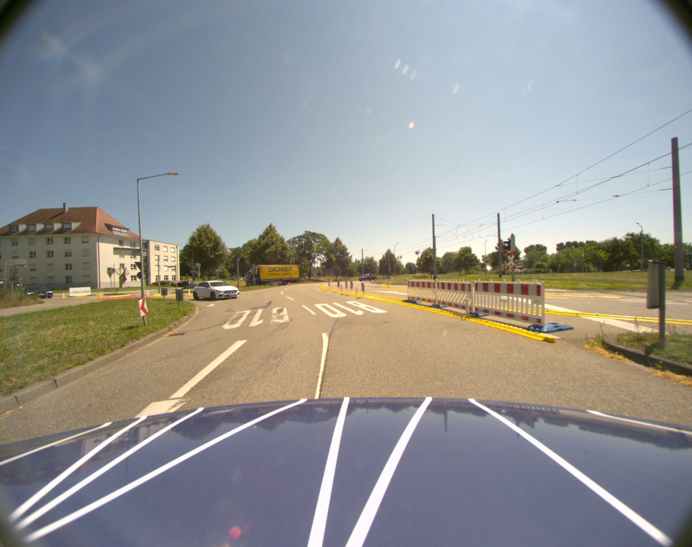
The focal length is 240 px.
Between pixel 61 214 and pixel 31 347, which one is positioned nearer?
pixel 31 347

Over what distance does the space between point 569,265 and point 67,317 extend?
102 metres

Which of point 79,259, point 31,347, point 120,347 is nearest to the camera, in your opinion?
point 120,347

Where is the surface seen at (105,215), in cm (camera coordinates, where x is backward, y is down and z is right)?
(-5394, -1339, -5359)

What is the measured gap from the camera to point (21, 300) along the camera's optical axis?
17537 millimetres

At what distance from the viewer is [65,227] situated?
169 feet

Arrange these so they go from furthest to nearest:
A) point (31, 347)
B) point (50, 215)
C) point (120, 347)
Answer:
point (50, 215) > point (31, 347) > point (120, 347)

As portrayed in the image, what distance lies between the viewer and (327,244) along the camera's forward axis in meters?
62.7

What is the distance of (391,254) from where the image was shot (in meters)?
80.0

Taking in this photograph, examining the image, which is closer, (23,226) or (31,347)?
(31,347)

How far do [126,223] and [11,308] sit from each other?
53.6 metres

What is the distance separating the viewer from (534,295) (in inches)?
215

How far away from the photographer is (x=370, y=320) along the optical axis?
8.06 m

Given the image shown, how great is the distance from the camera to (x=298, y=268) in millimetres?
43512

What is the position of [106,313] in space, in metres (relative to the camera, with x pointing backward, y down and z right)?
(-12.13, 1.86, -12.04)

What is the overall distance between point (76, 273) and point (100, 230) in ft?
35.5

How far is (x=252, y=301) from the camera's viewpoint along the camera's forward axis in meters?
15.8

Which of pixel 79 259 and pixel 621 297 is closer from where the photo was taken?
pixel 621 297

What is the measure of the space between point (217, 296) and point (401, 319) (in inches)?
554

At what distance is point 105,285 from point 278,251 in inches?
1533

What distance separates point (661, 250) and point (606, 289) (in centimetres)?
10660

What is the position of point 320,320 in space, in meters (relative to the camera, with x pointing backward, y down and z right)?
(-8.50, 1.56, -0.93)

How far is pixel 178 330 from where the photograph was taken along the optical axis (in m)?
7.99
